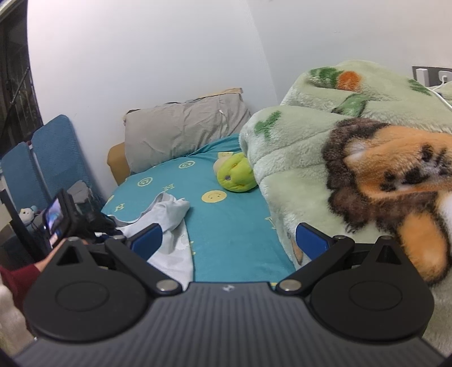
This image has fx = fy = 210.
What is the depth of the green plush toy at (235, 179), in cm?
60.7
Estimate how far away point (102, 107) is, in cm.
104.5
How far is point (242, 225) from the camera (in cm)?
44.1
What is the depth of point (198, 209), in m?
0.54
